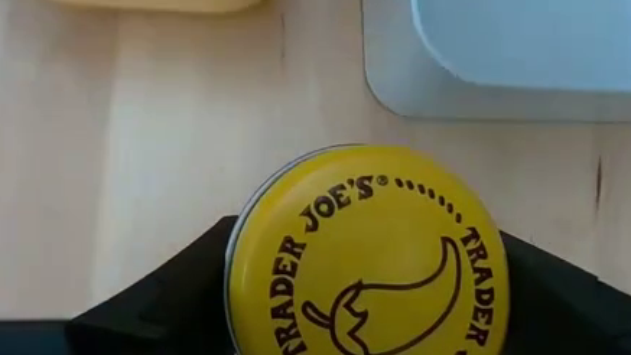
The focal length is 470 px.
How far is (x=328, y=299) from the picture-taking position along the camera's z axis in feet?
0.238

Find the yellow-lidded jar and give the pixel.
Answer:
(367, 279)

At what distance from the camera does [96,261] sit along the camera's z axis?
0.643 feet

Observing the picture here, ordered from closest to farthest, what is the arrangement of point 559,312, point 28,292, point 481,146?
1. point 559,312
2. point 28,292
3. point 481,146

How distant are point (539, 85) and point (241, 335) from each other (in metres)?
0.124

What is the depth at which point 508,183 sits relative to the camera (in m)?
0.232

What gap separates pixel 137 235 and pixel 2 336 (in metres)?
0.174

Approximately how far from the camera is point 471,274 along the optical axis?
0.076 m

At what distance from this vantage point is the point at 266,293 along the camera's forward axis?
72 mm

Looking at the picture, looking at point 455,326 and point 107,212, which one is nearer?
point 455,326

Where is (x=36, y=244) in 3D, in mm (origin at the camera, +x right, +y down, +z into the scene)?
(-117, 28, 193)

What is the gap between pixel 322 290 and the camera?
73 mm

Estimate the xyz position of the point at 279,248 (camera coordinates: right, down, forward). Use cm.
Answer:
(-0.6, 1.1, 7.3)

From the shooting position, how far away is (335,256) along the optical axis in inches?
2.90

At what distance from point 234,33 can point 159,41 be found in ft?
0.113

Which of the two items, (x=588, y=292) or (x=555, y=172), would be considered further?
(x=555, y=172)

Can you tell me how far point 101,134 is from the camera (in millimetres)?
201
